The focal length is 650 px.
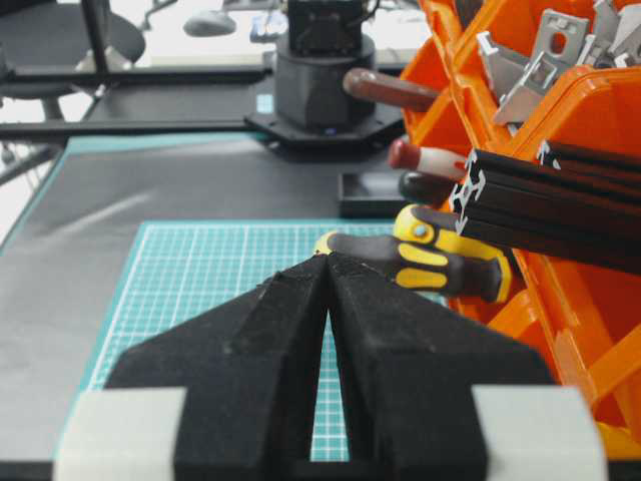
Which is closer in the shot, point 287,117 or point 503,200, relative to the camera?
point 503,200

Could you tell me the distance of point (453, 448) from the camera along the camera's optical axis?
0.066 meters

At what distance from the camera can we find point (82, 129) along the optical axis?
0.703m

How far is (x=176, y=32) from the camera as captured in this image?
93.4cm

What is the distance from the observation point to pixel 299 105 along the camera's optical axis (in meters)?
0.642

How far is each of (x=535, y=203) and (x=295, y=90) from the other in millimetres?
475

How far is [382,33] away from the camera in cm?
90.0

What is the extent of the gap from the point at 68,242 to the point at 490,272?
0.387 m

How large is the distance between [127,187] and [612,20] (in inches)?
18.34

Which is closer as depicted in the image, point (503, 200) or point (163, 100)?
point (503, 200)

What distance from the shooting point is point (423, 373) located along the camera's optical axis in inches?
3.02

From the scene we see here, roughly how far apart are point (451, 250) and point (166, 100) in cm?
54.8

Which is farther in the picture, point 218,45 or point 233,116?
point 218,45

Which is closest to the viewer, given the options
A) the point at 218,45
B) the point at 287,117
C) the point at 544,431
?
the point at 544,431

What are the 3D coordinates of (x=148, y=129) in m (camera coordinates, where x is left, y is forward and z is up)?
(0.180, 0.699, 0.129)

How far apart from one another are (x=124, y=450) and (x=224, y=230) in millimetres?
500

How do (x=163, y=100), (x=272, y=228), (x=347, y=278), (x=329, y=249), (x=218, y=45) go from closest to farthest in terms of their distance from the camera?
(x=347, y=278), (x=329, y=249), (x=272, y=228), (x=163, y=100), (x=218, y=45)

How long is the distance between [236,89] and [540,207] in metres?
0.644

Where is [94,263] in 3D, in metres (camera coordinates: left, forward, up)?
(0.182, 0.535, -0.010)

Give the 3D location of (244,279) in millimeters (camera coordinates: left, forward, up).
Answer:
(57, 513, -23)

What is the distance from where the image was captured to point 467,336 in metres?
0.088

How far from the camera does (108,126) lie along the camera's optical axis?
701 millimetres

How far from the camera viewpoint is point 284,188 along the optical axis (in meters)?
0.611
